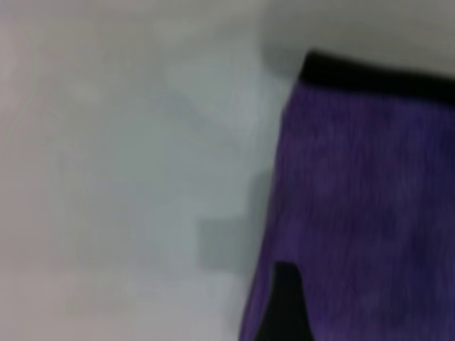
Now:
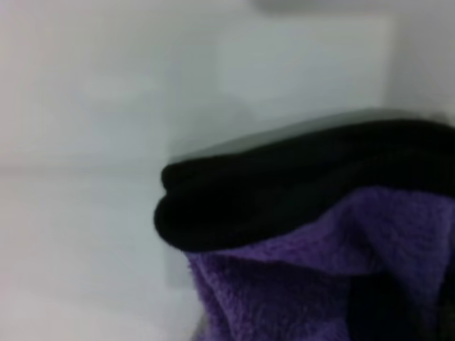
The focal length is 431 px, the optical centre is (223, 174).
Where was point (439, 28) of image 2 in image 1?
out of view
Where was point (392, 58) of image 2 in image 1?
out of view
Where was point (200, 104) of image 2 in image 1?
out of view
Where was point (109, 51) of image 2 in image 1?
out of view
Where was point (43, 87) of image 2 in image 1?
out of view
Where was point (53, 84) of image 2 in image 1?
out of view
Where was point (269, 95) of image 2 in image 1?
out of view
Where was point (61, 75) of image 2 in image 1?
out of view
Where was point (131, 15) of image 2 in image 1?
out of view
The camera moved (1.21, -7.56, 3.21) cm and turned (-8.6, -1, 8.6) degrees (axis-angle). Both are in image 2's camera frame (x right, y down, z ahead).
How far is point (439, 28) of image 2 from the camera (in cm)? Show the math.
Match in image 1: out of view, so can't triangulate
Depth by eye ≈ 10.4 cm
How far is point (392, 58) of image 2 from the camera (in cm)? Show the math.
Match in image 1: out of view, so can't triangulate
Depth by eye ≈ 10.7 cm
